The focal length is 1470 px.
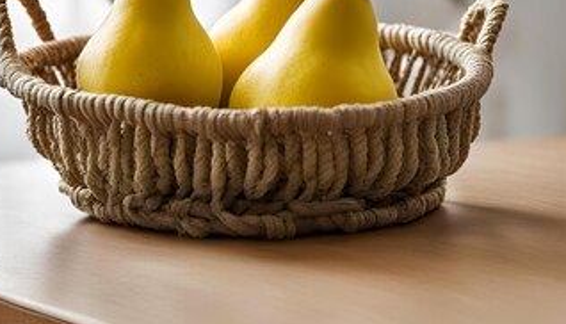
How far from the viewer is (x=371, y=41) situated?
2.69 ft

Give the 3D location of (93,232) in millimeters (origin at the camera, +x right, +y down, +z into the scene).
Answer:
(-105, 39, 815)

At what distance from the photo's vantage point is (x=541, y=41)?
123 inches

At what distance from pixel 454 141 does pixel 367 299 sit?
0.21 meters

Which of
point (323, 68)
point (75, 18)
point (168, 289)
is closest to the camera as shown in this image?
point (168, 289)

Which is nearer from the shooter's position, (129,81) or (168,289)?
(168,289)

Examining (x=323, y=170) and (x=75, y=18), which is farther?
(x=75, y=18)

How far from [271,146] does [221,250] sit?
0.20ft

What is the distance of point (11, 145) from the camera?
7.90ft

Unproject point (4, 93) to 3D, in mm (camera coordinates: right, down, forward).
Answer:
(-457, -112, 2409)

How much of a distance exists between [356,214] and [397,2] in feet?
6.88

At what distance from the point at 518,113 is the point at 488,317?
253cm

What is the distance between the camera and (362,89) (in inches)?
31.6

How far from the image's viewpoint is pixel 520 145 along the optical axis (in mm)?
1176

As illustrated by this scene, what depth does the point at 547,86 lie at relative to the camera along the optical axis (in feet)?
10.3

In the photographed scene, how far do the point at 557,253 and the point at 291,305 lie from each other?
175 mm

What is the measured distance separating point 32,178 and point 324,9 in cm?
32

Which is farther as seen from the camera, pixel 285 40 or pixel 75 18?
pixel 75 18

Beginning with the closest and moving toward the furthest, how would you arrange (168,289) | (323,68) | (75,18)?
1. (168,289)
2. (323,68)
3. (75,18)

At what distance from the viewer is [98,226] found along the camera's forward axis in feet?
2.72

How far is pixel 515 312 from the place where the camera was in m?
0.62

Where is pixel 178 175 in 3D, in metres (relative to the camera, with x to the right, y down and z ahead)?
(-0.06, 0.01, 0.78)

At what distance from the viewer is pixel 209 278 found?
0.69 metres
